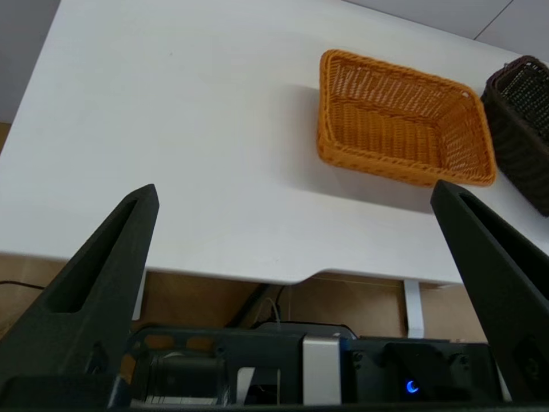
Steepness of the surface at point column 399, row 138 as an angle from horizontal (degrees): 2 deg
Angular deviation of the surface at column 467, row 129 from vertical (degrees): 6 deg
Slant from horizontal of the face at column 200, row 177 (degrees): 0 deg
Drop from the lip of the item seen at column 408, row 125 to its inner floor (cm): 8.9 cm
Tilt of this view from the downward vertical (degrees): 28 deg
